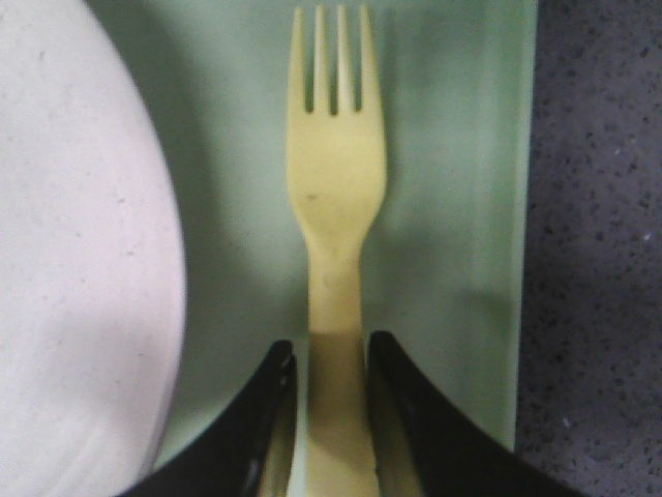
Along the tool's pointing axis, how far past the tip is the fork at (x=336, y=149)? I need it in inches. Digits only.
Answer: 1.0
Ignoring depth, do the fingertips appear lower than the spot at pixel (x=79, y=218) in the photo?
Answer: yes
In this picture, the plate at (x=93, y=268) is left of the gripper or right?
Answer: left
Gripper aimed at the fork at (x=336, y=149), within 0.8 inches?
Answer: no
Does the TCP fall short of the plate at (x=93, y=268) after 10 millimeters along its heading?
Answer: yes
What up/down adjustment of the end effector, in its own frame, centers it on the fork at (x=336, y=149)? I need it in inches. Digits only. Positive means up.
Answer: 1.9
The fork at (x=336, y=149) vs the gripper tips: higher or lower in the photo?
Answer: higher
